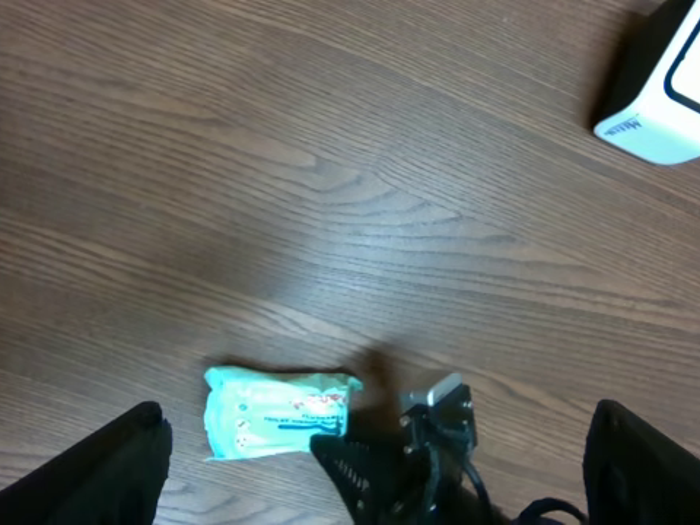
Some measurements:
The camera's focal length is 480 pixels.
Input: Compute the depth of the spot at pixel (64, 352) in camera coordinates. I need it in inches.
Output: 14.1 inches
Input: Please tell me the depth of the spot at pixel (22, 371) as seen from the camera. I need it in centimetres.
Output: 35.3 centimetres
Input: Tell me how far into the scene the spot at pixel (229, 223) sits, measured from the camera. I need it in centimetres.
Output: 37.3 centimetres
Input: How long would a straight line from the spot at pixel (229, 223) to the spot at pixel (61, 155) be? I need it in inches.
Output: 5.1 inches
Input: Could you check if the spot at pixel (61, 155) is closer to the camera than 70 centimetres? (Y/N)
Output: Y
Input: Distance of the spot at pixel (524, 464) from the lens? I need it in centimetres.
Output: 43.7 centimetres
